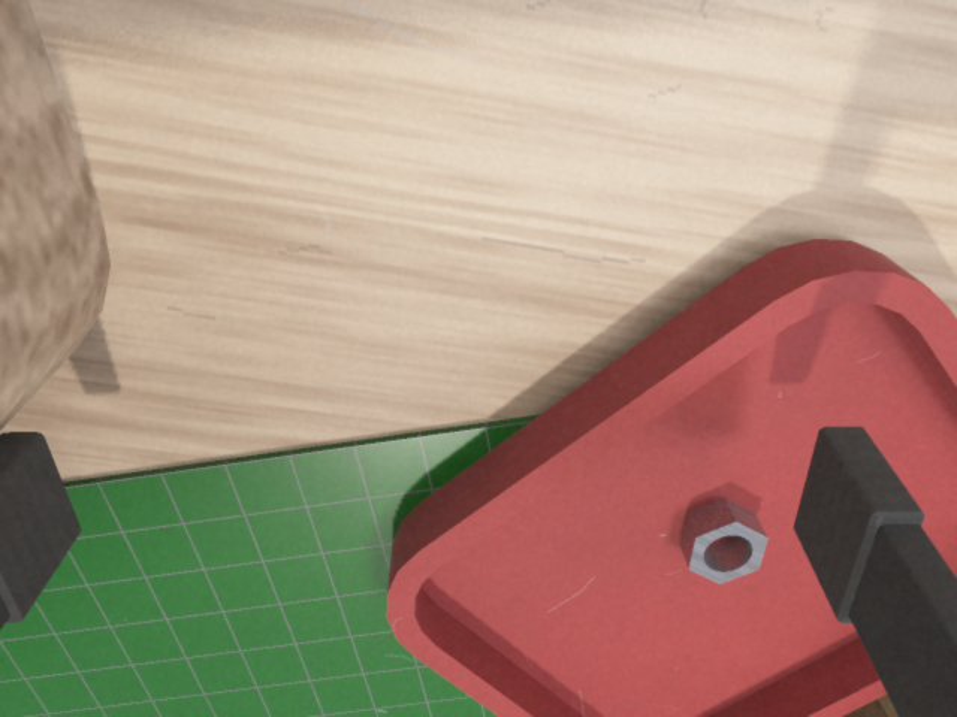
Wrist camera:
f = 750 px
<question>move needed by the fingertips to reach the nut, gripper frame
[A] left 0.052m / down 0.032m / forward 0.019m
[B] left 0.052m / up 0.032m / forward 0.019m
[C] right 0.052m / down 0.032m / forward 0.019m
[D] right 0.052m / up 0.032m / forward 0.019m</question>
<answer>[C] right 0.052m / down 0.032m / forward 0.019m</answer>
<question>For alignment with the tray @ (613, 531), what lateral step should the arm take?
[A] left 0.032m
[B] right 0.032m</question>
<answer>[B] right 0.032m</answer>
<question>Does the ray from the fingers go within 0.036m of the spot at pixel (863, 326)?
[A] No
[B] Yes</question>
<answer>[A] No</answer>
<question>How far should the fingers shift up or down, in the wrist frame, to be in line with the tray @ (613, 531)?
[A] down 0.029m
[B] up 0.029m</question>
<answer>[A] down 0.029m</answer>
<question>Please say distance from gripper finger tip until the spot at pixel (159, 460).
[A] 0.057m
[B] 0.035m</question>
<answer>[A] 0.057m</answer>
